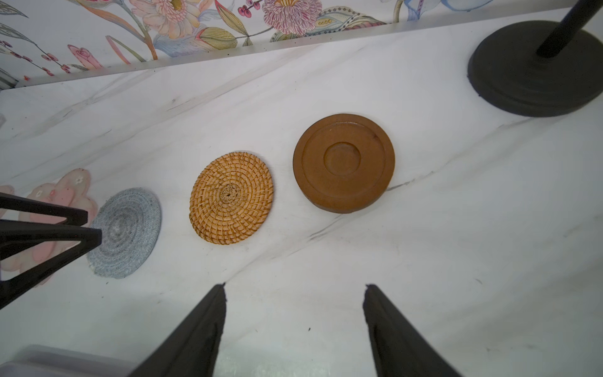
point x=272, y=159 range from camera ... 0.263 m
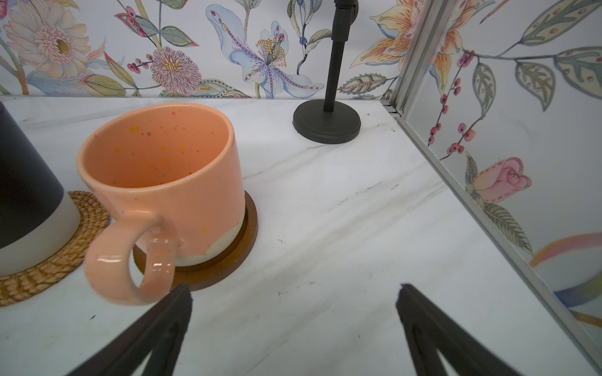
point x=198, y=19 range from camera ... 0.359 m
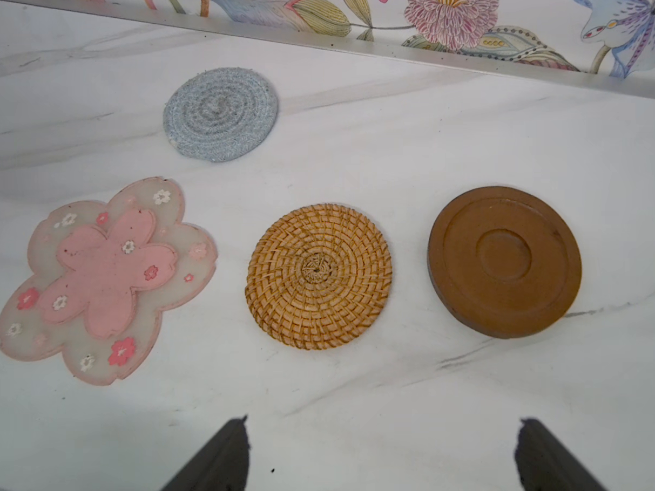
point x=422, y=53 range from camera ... 0.384 m
